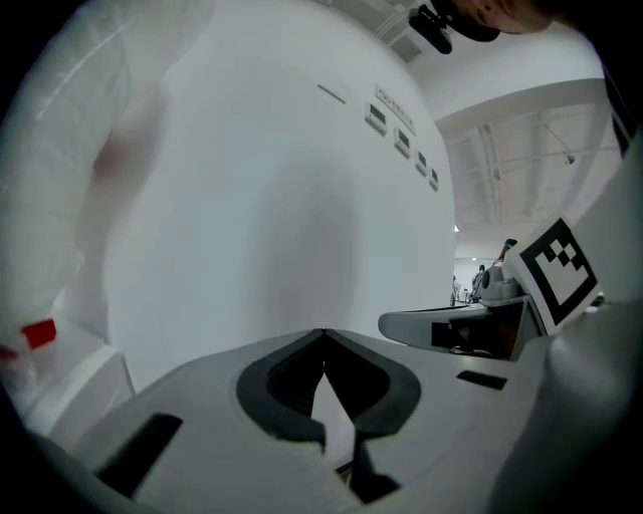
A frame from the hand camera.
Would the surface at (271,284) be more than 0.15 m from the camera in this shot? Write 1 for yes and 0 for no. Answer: 1
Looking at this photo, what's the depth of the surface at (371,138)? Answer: 33.3 cm
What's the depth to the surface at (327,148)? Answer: 26.6 cm
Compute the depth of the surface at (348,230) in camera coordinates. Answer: 29.3 cm
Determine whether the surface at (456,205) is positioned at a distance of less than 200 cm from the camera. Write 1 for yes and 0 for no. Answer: 0
